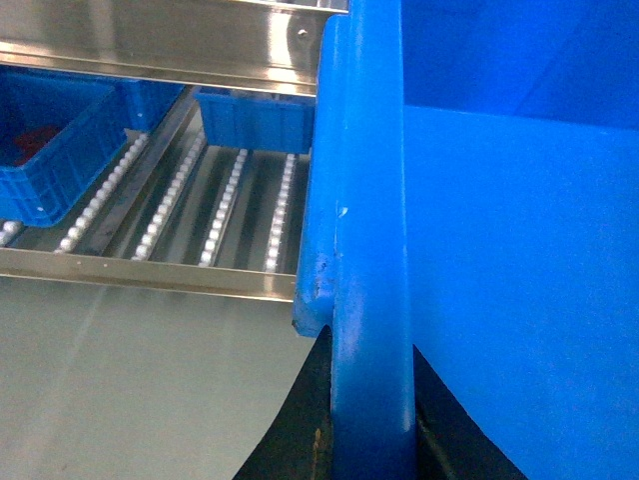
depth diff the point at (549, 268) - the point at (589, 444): 4.2 cm.
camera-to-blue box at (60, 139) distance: 89.5 cm.
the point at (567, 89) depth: 28.9 cm.
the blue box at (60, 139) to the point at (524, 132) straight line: 97.2 cm.
